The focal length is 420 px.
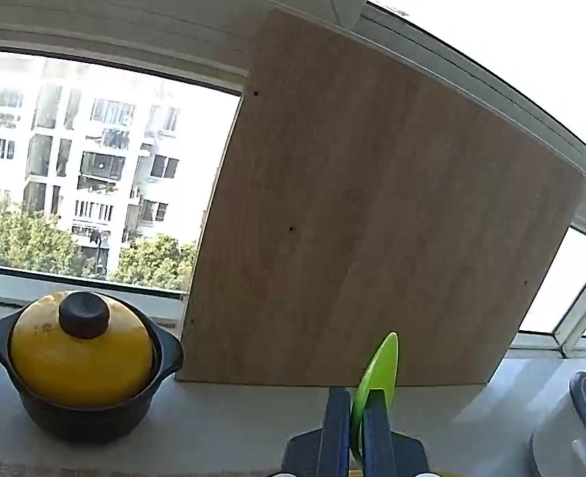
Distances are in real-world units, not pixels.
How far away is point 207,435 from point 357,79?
0.400m

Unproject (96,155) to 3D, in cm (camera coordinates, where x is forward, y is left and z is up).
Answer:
(46.6, 23.8, 10.5)

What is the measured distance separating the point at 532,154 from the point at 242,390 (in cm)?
50.0

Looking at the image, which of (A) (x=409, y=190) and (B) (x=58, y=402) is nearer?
(B) (x=58, y=402)

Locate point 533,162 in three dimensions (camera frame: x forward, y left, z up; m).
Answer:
(0.517, -0.331, 0.117)

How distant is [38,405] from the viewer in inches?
11.64

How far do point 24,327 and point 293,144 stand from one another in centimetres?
31.1

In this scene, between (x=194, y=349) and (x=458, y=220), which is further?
(x=458, y=220)

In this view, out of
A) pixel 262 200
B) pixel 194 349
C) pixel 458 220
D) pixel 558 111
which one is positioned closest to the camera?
pixel 262 200

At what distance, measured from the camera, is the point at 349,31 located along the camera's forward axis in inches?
15.98

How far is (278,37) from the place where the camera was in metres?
0.365

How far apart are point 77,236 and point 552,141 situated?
2.418 ft

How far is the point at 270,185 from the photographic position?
419 mm

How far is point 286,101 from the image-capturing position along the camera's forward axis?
391mm

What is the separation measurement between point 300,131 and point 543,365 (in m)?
0.814

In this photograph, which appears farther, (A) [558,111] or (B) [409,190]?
(A) [558,111]

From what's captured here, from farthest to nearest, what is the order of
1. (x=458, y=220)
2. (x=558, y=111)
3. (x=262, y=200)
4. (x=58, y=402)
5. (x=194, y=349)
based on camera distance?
(x=558, y=111) → (x=458, y=220) → (x=194, y=349) → (x=262, y=200) → (x=58, y=402)

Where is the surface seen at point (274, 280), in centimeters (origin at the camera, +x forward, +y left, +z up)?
(46.0, 2.0, -4.5)

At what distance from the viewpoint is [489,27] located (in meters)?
0.513

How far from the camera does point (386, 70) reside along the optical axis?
40.6cm

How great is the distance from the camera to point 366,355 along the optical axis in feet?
1.801

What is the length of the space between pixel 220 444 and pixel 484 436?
403 millimetres

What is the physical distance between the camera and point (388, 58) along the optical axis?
40.3 centimetres
